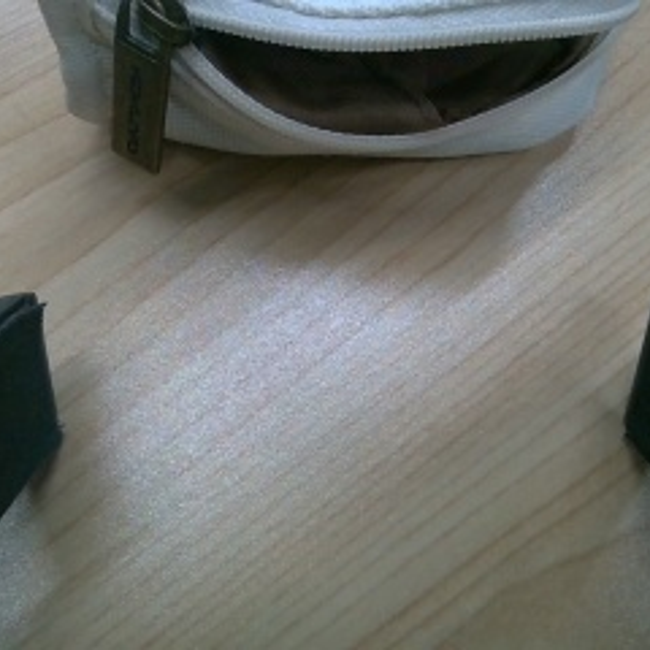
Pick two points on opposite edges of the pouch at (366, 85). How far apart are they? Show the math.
Physical size ≈ 10.4 cm
Opposite edges: (66, 85), (599, 85)
Size in the image = 599 - 66 = 533 px
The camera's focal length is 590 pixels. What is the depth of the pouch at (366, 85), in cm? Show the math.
Distance = focal length * physical size / size in the image = 590 * 10.4 / 533 = 11.5 cm
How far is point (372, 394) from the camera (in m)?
0.10
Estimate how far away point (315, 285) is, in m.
0.11
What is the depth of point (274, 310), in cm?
10.5
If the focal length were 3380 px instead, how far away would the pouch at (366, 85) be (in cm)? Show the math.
Distance = focal length * physical size / size in the image = 3380 * 10.4 / 533 = 66.0 cm
